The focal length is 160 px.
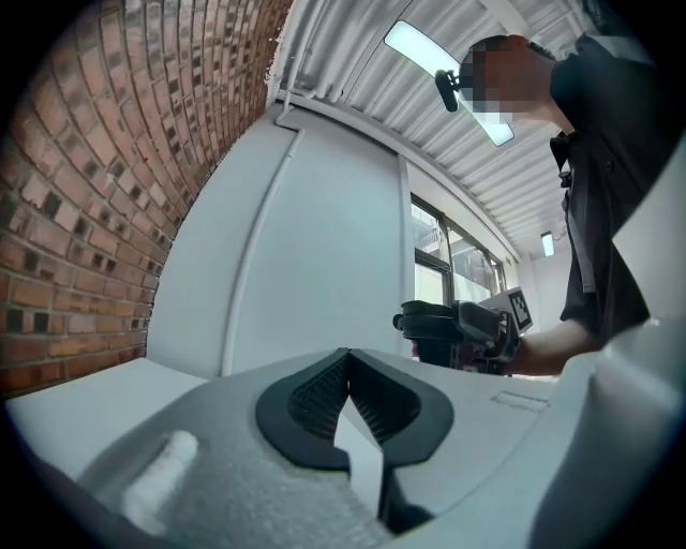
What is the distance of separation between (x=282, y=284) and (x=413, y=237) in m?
0.971

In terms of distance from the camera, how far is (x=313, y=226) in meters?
0.857

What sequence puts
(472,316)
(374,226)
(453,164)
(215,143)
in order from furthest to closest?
(453,164), (374,226), (215,143), (472,316)

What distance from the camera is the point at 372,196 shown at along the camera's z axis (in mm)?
1109

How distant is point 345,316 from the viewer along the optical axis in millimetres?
812

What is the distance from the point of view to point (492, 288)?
250.7 centimetres

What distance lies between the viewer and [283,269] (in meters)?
0.739

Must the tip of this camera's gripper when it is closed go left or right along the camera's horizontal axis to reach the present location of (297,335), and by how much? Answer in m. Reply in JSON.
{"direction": "left", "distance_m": 0.226}

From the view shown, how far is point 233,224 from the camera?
2.229 feet

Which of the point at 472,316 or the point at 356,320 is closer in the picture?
the point at 472,316

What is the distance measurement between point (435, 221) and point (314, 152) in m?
1.769

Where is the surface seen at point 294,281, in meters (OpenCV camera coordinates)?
(-0.242, 0.053, 0.747)

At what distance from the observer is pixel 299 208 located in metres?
0.846

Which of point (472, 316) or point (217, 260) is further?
point (217, 260)

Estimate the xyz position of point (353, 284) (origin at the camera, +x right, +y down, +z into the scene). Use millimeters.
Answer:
(43, 78, 874)

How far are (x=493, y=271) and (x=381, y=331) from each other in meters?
3.477

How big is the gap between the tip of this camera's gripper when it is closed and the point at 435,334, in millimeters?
106

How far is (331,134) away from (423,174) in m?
1.064

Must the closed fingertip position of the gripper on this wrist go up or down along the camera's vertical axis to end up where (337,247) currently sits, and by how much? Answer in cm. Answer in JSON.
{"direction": "up", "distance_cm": 18.2}

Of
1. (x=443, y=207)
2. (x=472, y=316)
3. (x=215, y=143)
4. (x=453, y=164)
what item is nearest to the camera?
(x=472, y=316)

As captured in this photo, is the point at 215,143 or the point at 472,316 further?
the point at 215,143

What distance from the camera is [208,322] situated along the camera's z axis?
54.6 centimetres

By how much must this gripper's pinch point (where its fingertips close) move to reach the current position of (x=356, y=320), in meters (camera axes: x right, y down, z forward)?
(0.051, 0.210, 0.722)

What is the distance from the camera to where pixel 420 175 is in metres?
1.549

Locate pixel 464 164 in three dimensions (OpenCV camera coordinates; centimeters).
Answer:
(145.8, -129.4, 150.6)

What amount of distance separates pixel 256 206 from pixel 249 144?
51.2 cm

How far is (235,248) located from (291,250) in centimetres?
26.5
